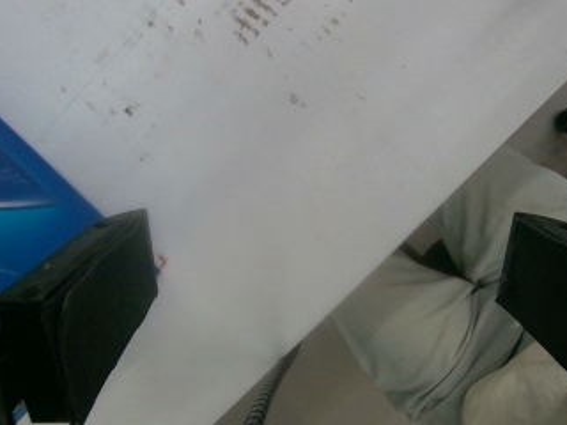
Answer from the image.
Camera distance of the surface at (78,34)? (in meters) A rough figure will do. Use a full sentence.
The surface at (78,34) has a depth from the camera of 0.33 m.
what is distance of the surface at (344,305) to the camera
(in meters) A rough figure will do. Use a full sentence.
The camera is separated from the surface at (344,305) by 0.50 m.
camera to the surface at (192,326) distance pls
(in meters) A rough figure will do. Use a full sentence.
The distance from the camera to the surface at (192,326) comes out to 0.36 m.
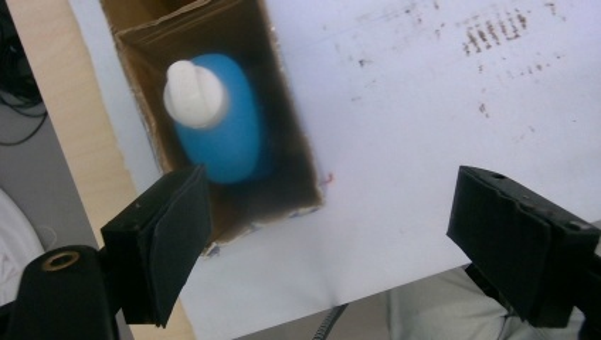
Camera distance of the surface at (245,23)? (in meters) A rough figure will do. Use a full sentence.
The surface at (245,23) has a depth from the camera of 0.23 m.
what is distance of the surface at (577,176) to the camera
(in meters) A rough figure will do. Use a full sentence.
The camera is separated from the surface at (577,176) by 0.34 m.
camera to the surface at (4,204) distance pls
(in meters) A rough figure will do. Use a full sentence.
The distance from the camera to the surface at (4,204) comes out to 1.05 m.
